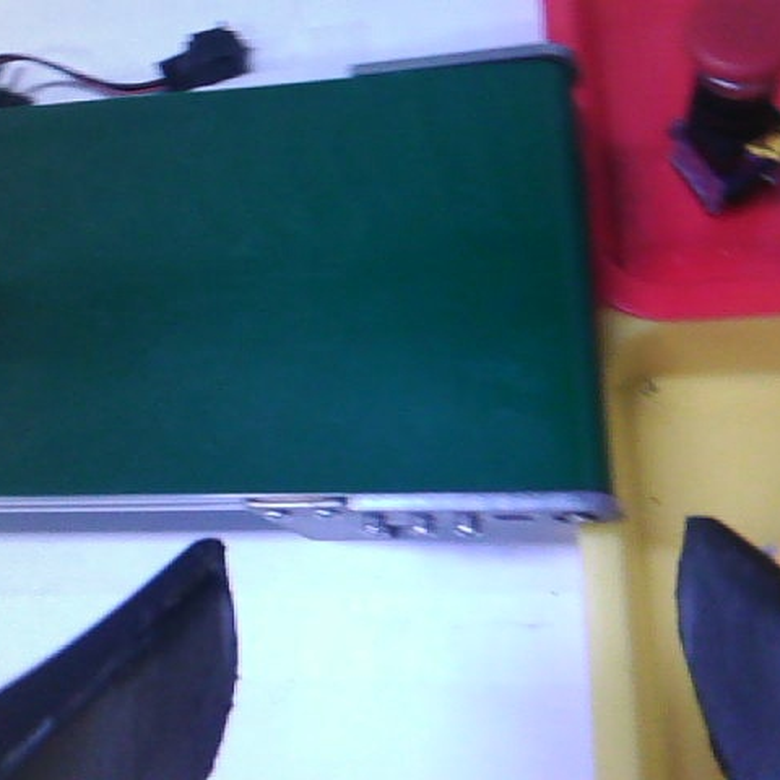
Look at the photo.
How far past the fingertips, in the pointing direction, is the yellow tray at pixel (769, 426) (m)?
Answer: 0.171
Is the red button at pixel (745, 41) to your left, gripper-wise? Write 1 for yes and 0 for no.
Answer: 0
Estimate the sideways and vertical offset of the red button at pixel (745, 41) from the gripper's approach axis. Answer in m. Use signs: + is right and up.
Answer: [0.092, 0.079]
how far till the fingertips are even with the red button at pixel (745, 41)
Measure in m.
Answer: 0.182
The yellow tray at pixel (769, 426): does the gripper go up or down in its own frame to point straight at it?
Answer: down
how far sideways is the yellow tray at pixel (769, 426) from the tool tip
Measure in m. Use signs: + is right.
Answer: 0.114
